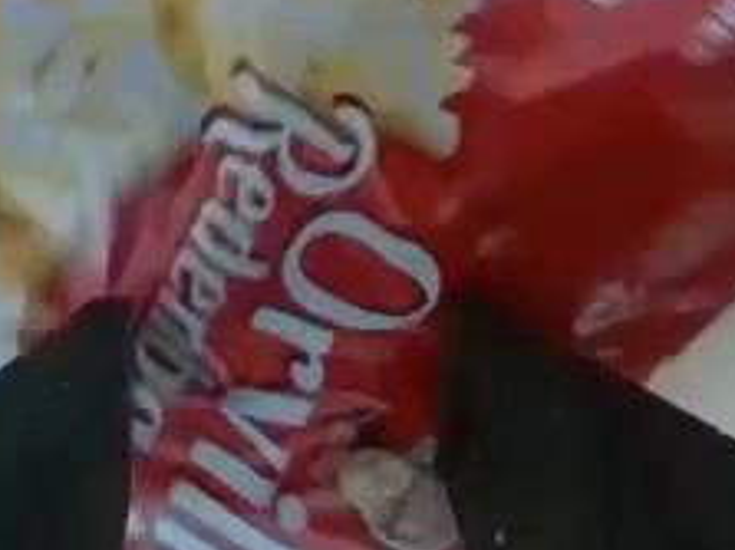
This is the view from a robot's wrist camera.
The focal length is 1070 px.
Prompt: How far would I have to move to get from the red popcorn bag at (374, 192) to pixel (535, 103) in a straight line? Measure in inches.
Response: 0.6 in

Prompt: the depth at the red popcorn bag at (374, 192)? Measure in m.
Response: 0.093 m

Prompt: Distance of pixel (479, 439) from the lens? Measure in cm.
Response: 9.8 cm

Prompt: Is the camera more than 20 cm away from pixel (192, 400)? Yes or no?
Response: no

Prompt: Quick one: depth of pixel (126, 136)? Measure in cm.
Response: 9.5 cm

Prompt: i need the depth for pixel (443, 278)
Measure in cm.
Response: 9.6 cm

